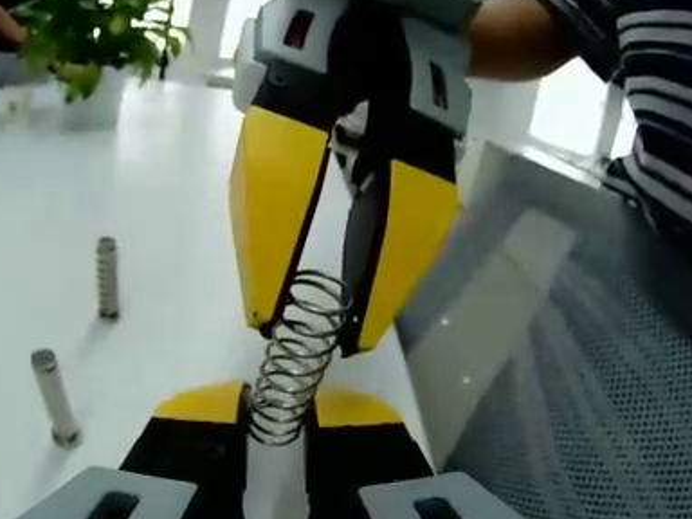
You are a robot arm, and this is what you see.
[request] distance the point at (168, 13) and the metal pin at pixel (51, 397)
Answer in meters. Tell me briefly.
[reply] Roughly 0.781 m in a straight line.
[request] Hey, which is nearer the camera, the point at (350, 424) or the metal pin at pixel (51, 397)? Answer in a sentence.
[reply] The point at (350, 424) is closer.
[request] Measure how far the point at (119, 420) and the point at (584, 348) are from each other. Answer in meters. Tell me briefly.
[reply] Approximately 0.263 m.
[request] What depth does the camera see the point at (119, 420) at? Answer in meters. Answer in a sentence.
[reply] That's 0.157 m.
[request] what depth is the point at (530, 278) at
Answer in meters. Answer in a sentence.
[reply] It's roughly 0.261 m from the lens.
